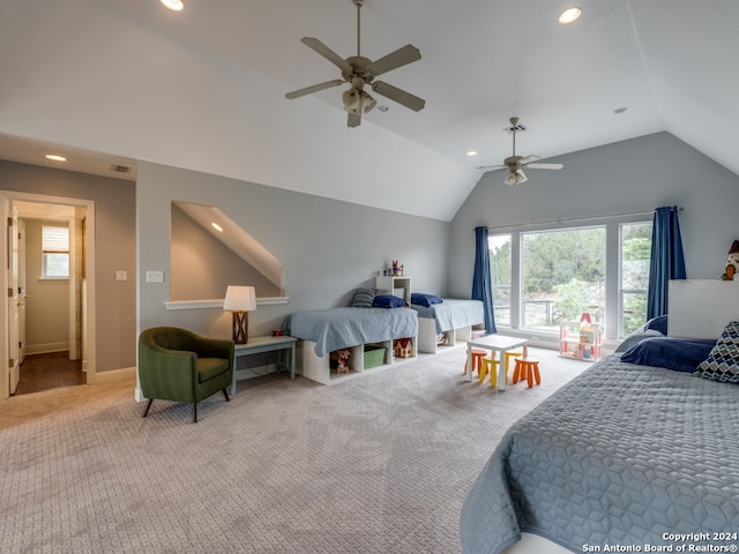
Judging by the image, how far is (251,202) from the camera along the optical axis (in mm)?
4055

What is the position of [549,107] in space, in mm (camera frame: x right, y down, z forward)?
(2037, -1919, 3787)

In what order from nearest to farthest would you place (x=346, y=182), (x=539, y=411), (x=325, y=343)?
(x=539, y=411) → (x=325, y=343) → (x=346, y=182)

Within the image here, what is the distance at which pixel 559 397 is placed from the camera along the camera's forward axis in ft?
5.38

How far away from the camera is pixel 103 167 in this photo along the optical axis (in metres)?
3.54

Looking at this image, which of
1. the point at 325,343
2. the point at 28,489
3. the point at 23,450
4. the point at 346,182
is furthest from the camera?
the point at 346,182

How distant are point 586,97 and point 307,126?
3.03 metres

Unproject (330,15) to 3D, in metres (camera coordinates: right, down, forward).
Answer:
(-0.27, -1.84, 2.35)

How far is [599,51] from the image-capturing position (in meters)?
2.78

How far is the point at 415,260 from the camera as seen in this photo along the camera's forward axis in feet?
20.7

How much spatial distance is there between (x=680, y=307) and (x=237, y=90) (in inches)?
165

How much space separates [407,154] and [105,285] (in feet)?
14.0

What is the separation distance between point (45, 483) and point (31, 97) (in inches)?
109

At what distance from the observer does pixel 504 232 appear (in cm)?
630

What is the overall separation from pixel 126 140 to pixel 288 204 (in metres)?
1.80

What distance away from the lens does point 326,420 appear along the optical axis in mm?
2936

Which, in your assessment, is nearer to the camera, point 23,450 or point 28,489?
point 28,489

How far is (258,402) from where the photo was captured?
11.0 feet

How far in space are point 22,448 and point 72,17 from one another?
3.08 m

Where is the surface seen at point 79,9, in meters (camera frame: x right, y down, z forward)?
(-1.98, -1.83, 2.28)

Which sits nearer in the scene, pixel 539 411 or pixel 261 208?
pixel 539 411

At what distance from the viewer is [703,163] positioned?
14.4ft

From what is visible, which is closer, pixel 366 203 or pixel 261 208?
pixel 261 208
